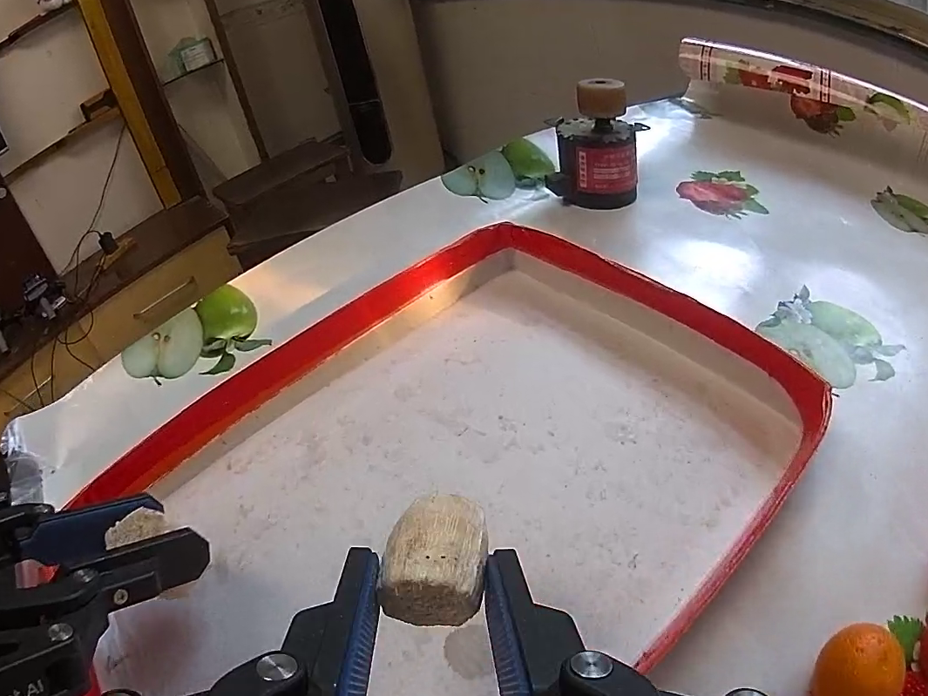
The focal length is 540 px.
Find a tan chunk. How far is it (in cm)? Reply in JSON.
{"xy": [436, 551], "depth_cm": 11.6}
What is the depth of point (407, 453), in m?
0.230
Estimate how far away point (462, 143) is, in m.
1.978
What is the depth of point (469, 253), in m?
0.290
